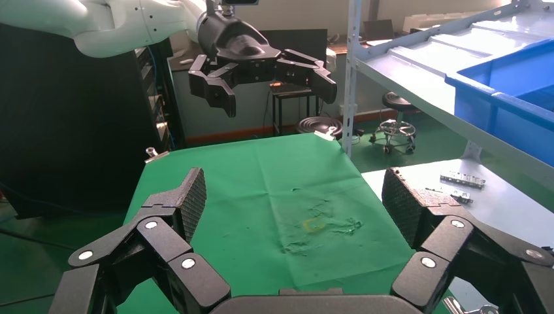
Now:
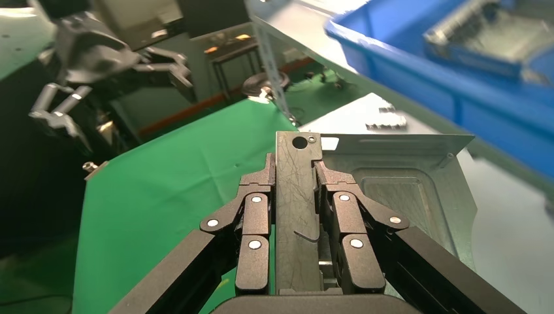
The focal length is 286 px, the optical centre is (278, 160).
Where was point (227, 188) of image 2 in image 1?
[283, 208]
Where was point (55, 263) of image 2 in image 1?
[74, 238]
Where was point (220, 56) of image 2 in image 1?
[283, 92]
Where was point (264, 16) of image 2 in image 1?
[362, 59]
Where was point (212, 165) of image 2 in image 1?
[269, 183]
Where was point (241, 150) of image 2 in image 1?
[300, 176]
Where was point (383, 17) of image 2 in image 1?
[505, 77]
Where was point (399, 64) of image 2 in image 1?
[539, 119]
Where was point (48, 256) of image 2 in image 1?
[69, 228]
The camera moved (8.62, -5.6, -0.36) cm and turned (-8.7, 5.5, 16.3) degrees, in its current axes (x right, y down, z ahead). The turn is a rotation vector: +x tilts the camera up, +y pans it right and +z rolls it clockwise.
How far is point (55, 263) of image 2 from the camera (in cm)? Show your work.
Match in image 1: (74, 238)
Lens distortion: small
Corrected for the turn = (74, 238) rotated by (8.7, -5.5, -16.3) degrees = (66, 256)
Shift in x = 66 - 55 = 11 px
Pixels from centre = 66 - 278 = -212 px
Depth = (focal length × move right - pixels from centre × move ahead) / shift = (286 × 8.62 - (-212) × (-0.36)) / 11 = (2465.32 - 76.32) / 11 = 2389 / 11 = 217.2 cm
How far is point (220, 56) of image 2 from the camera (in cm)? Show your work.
Match in image 1: (283, 92)
Lens distortion: small
Corrected for the turn = (283, 92) rotated by (8.7, -5.5, -16.3) degrees = (229, 49)
Shift in x = 229 - 220 = 9 px, too small to triangulate
Depth by eye ≈ 284.5 cm
